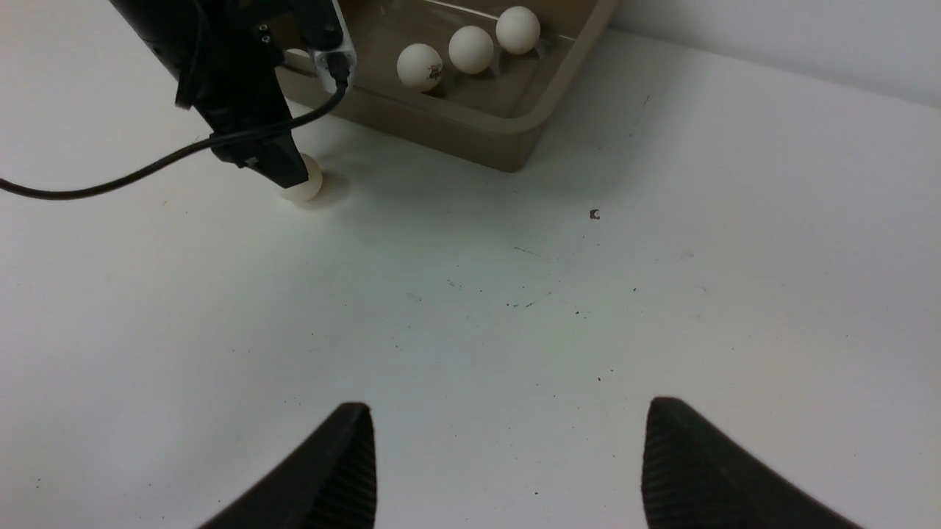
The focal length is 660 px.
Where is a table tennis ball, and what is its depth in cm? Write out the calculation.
Location: (420, 65)
Endpoints: (397, 67), (442, 67)
Apparent size = 442 - 397 = 45 px
True size ≈ 4.0 cm
Distance from the camera = focal length * true size / apparent size = 660 * 4.0 / 45 = 58.7 cm
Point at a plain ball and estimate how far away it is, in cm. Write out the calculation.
Location: (472, 42)
Endpoints: (449, 46), (493, 53)
Apparent size = sqrt((493 - 449)^2 + (53 - 46)^2) = 45 px
True size ≈ 3.9 cm
Distance from the camera = focal length * true size / apparent size = 660 * 3.9 / 45 = 57.2 cm
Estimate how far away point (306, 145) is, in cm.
58.7
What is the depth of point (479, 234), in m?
0.527
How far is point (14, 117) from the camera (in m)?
0.629
